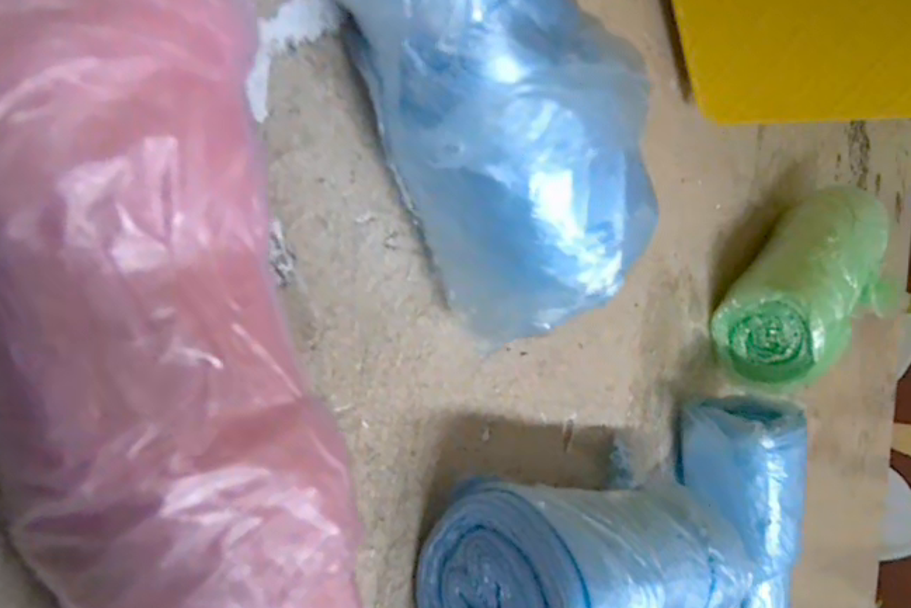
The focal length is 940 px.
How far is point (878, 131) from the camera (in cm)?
49.0
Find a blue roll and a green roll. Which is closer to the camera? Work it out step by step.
Blue roll: pixel (562, 583), depth ≈ 17.1 cm
Green roll: pixel (816, 278), depth ≈ 30.6 cm
Depths: 17.1 < 30.6
Closer: blue roll
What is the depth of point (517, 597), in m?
0.17
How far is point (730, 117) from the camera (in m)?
0.27
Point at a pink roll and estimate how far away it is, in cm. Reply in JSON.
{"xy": [30, 108], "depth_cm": 8.5}
